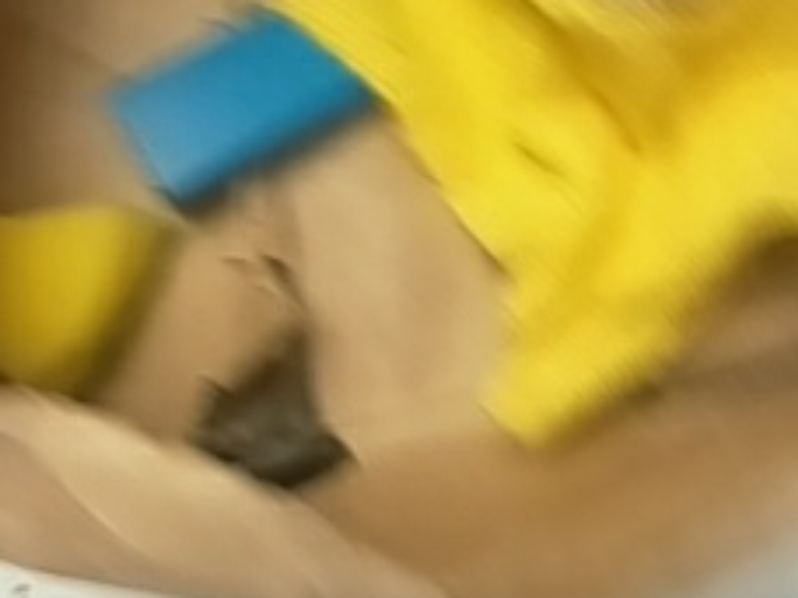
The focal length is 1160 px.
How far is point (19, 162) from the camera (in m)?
0.28
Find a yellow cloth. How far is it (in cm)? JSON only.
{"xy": [621, 138], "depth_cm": 26.5}
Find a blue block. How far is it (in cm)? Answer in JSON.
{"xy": [253, 92], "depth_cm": 27.1}
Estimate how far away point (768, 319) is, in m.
0.26
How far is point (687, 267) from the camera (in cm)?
25.2
